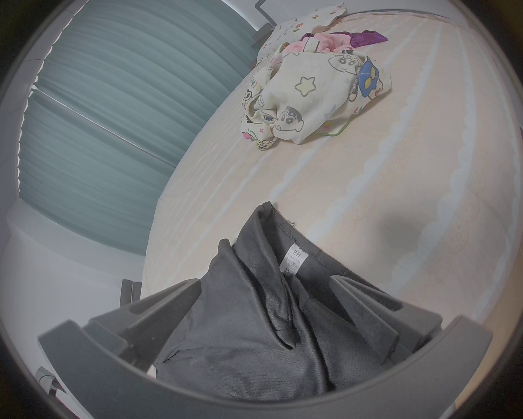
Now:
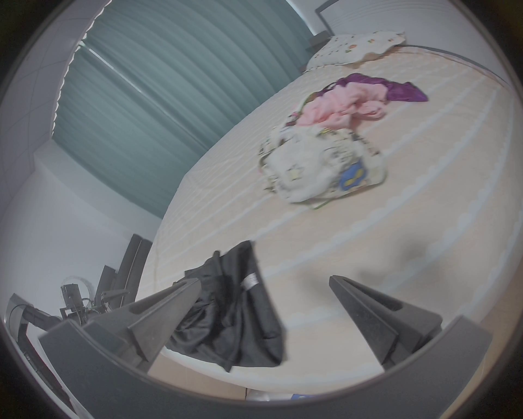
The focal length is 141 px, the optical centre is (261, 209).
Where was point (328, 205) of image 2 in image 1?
[350, 125]
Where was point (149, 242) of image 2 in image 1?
[140, 283]
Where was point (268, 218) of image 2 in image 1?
[280, 171]
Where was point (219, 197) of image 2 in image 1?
[202, 191]
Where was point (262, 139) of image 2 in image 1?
[234, 122]
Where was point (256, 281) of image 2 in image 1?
[303, 255]
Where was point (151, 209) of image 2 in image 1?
[134, 247]
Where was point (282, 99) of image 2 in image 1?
[242, 90]
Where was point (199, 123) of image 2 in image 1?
[161, 142]
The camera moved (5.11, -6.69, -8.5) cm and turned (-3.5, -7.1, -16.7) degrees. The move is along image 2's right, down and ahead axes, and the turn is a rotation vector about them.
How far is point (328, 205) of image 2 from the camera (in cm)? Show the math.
In image 1: (350, 125)
Lens distortion: too large to triangulate
Depth ≈ 20.4 cm
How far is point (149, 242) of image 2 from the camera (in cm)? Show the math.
In image 1: (140, 283)
Lens distortion: too large to triangulate
Depth ≈ 185.7 cm
